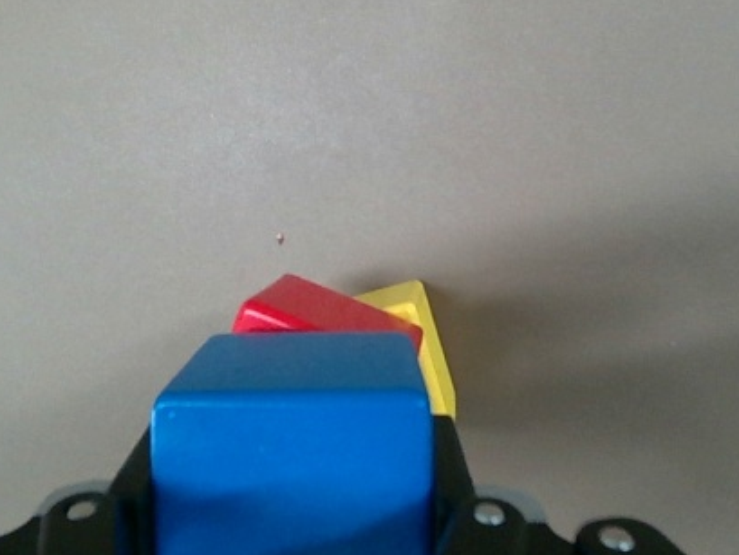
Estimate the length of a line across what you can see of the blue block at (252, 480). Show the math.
Physical size ≈ 5.0 cm
Endpoints: (154, 480), (430, 480)
Apparent size = 430 - 154 = 276 px
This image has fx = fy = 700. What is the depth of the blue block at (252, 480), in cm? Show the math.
Distance from the camera = focal length * physical size / apparent size = 700 * 5.0 / 276 = 12.7 cm
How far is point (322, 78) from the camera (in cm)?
27.7
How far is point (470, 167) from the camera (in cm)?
27.0
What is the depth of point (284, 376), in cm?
13.7
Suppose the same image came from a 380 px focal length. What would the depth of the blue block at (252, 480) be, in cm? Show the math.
Distance from the camera = focal length * physical size / apparent size = 380 * 5.0 / 276 = 6.9 cm
